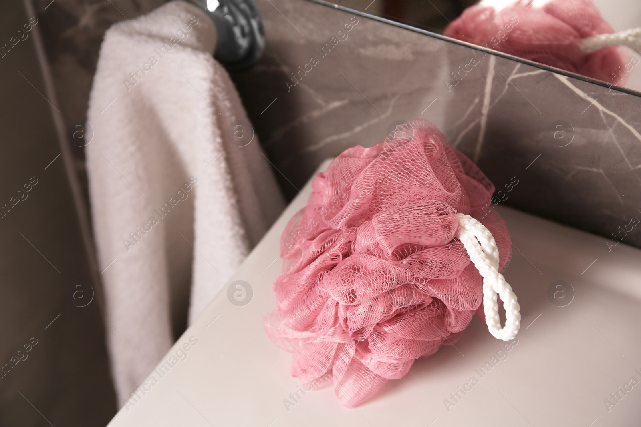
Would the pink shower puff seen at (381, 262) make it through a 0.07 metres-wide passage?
no

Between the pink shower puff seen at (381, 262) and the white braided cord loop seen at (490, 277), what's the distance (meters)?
about 0.045 metres

